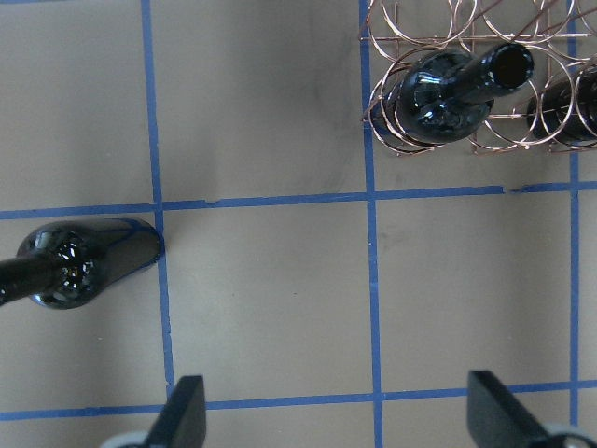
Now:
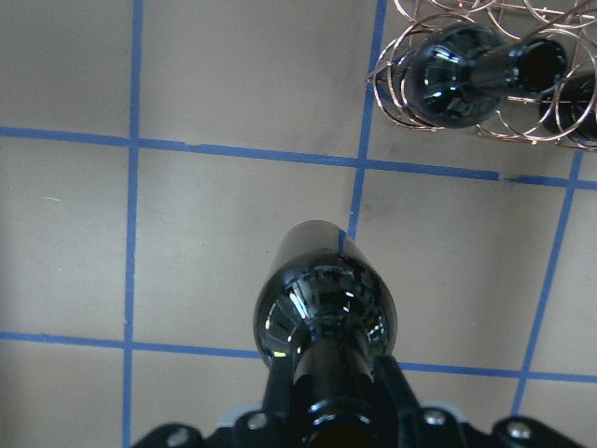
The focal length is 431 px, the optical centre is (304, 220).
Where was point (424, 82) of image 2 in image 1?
[415, 105]
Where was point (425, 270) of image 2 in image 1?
[451, 289]
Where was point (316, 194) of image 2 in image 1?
[333, 231]
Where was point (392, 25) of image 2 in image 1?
[377, 68]
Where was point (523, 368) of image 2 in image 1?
[572, 378]
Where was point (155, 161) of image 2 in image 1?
[179, 221]
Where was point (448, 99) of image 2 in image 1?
[439, 116]
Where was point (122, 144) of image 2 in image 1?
[148, 209]
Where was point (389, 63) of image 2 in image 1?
[380, 97]
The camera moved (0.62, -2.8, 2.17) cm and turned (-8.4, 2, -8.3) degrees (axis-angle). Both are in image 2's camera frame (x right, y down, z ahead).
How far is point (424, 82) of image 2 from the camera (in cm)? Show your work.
Match in image 1: (415, 105)
Lens distortion: small
With the camera's turn undone = (415, 105) rotated by (8.4, -2, 8.3) degrees = (425, 53)
Shift in y = 53 - 82 = -29 px
Pixels from centre = 53 - 220 = -167 px
Depth = (focal length * move down - pixels from centre * move ahead) / shift = (431 * (-2.8) - (-167) * 2.17) / (-29) = (-1206.8 - (-362.39)) / (-29) = -844.41 / (-29) = 29.1 cm
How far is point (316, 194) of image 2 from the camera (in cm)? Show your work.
Match in image 1: (333, 231)
Lens distortion: small
With the camera's turn undone = (333, 231) rotated by (8.4, -2, 8.3) degrees = (321, 171)
Shift in y = 171 - 194 = -23 px
Pixels from centre = 171 - 220 = -49 px
Depth = (focal length * move down - pixels from centre * move ahead) / shift = (431 * (-2.8) - (-49) * 2.17) / (-23) = (-1206.8 - (-106.33)) / (-23) = -1100.47 / (-23) = 47.8 cm
